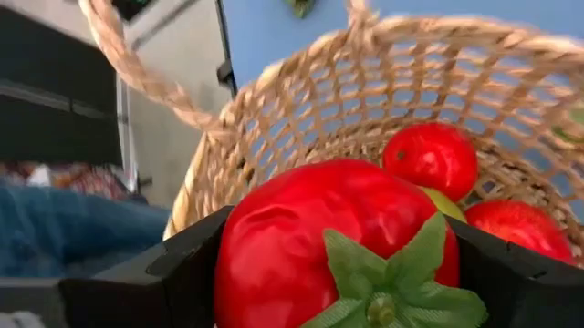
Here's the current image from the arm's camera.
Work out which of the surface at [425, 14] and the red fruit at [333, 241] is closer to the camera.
red fruit at [333, 241]

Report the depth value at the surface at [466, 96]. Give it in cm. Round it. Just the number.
24

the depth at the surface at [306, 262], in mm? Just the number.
62

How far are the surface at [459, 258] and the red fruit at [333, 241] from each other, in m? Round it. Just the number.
0.04

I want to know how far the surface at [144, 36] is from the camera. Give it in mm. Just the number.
2183

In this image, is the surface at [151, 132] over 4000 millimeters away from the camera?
nope

